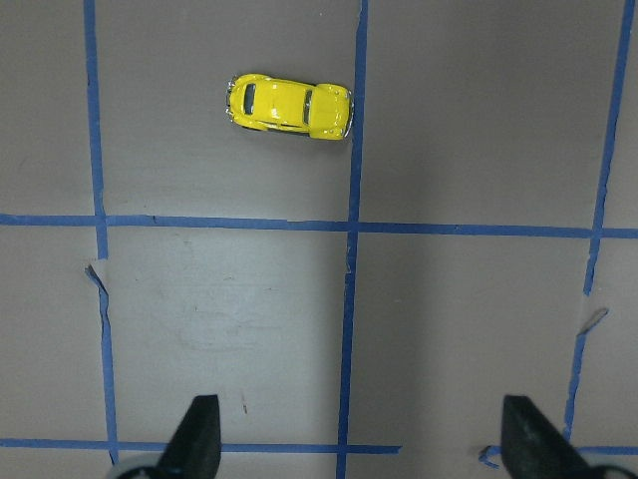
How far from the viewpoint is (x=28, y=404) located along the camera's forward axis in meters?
0.475

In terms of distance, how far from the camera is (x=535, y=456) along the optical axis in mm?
122

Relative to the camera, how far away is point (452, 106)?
1.414 feet

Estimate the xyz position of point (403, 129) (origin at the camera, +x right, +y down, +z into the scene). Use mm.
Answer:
(77, -105, 434)

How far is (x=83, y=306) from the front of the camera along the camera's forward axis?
45.7 centimetres

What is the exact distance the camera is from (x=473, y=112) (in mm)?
432

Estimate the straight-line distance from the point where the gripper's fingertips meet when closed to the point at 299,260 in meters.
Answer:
0.299

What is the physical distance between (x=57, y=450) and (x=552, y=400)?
527mm

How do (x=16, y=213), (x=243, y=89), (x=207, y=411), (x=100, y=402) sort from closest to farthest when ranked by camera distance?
(x=207, y=411) → (x=243, y=89) → (x=16, y=213) → (x=100, y=402)

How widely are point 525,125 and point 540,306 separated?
0.597ft

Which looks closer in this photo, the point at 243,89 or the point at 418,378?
the point at 243,89

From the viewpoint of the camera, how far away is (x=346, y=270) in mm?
458

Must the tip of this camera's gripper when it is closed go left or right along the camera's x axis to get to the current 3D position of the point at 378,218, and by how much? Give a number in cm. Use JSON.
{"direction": "right", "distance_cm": 4.3}

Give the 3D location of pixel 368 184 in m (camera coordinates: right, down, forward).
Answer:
(0.045, -0.055, 0.443)

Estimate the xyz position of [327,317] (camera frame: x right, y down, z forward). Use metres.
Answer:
(0.006, 0.077, 0.466)

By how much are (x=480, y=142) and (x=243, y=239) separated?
245mm

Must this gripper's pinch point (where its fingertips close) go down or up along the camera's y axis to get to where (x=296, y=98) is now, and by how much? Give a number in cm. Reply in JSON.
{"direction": "up", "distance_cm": 18.0}

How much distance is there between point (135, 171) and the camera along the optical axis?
434mm

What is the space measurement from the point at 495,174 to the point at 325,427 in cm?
31.1

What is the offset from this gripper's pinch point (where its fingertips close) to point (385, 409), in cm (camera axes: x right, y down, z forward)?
(5.4, 12.0, 32.7)

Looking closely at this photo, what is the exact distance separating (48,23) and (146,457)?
43.4cm

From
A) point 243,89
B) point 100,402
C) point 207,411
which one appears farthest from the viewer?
point 100,402

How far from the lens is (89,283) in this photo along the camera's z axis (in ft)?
1.485

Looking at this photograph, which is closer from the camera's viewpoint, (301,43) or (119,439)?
(301,43)

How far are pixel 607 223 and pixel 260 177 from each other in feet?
1.128

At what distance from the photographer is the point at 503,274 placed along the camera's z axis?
46.3 centimetres

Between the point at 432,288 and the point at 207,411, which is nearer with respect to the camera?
the point at 207,411
